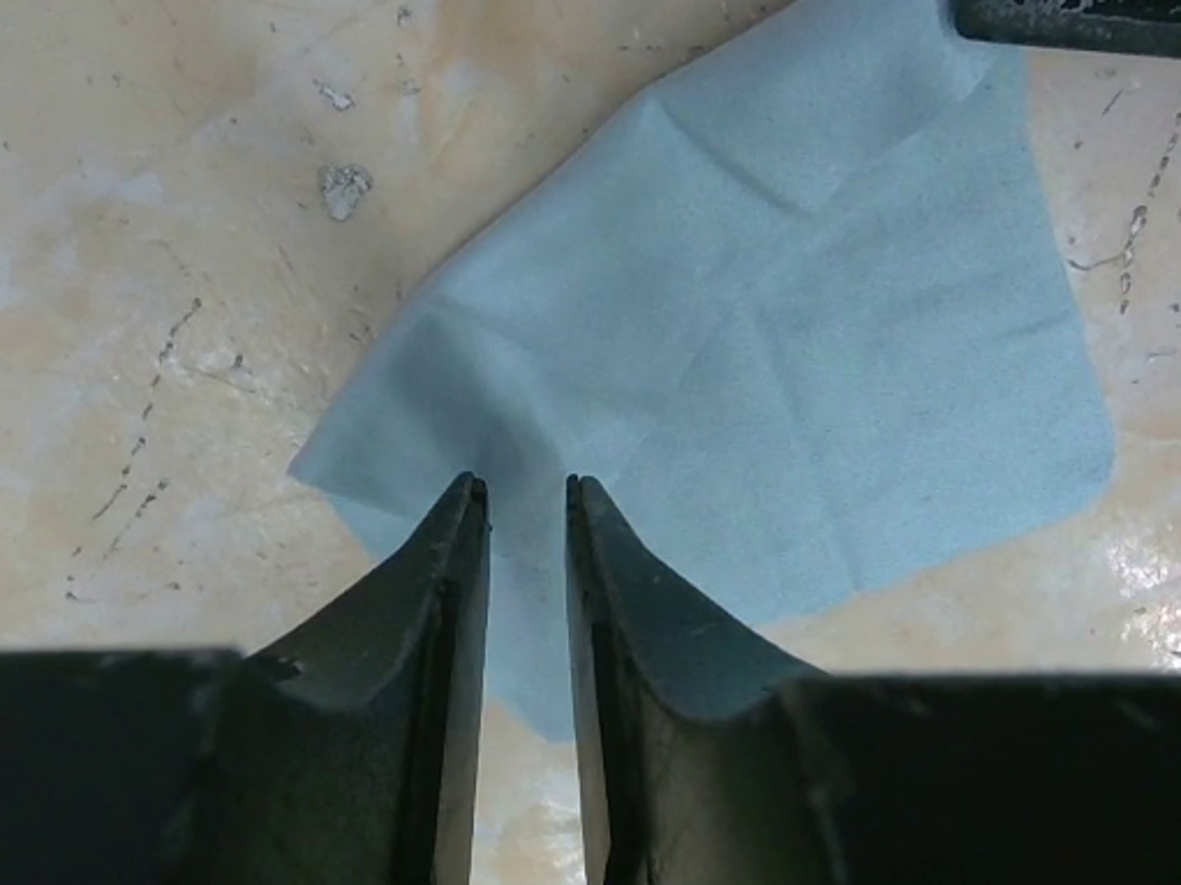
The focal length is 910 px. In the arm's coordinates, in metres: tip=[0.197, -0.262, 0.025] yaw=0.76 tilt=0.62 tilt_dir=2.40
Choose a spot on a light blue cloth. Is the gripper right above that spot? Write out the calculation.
Light blue cloth: pixel (780, 313)
Where the gripper would land: (532, 477)
Gap right in the picture ~ 0.042 m
Gap up in the picture ~ 0.029 m
Picture right, in the arm's axes = (cos(yaw), sin(yaw)) = (cos(0.76), sin(0.76)) = (0.725, 0.689)
Picture up, in the arm's axes = (-sin(yaw), cos(yaw)) = (-0.689, 0.725)
Move = gap right * picture right + gap up * picture up = 0.042 * (0.725, 0.689) + 0.029 * (-0.689, 0.725) = (0.010, 0.050) m
Goal = tip + move = (0.197, -0.262) + (0.010, 0.050) = (0.207, -0.212) m
Distance to move = sqrt(0.010**2 + 0.050**2) = 0.051 m
Lined up (within 0.02 m)? 0.051 >= 0.02, so no
